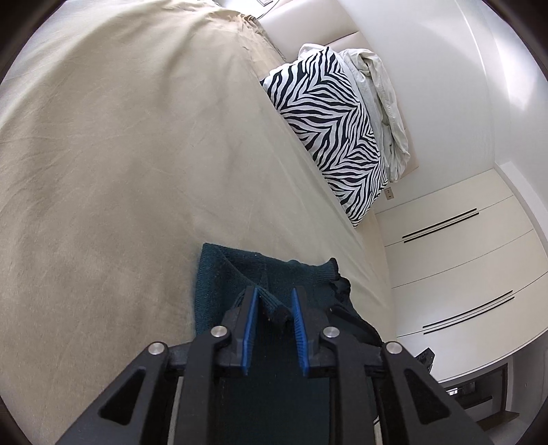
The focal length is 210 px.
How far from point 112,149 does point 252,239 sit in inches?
6.41

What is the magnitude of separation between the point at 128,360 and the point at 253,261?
0.462ft

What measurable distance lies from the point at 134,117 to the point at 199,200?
101 millimetres

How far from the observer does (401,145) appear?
740 millimetres

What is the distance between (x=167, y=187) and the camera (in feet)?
0.491

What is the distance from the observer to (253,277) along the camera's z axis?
0.194m

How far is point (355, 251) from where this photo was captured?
2.054 feet

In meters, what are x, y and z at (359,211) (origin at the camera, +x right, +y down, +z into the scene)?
(0.317, -0.090, 0.734)

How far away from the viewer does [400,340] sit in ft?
4.826

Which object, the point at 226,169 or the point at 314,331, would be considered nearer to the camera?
the point at 314,331

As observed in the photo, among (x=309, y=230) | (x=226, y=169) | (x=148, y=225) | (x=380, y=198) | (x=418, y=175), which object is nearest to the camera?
(x=148, y=225)

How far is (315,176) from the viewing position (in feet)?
1.719

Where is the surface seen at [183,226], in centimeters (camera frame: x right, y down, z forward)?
(-7.1, -0.7, 15.4)

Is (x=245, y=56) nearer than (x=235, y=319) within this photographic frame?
No

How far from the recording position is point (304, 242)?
32.5cm

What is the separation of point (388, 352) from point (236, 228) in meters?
0.174

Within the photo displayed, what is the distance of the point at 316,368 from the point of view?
6.3 centimetres

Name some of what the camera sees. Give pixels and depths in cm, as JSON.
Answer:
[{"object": "beige bed sheet", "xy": [120, 154], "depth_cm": 11.6}, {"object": "garment", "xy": [219, 274], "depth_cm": 16.0}, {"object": "crumpled white duvet", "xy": [380, 103], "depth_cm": 65.0}]
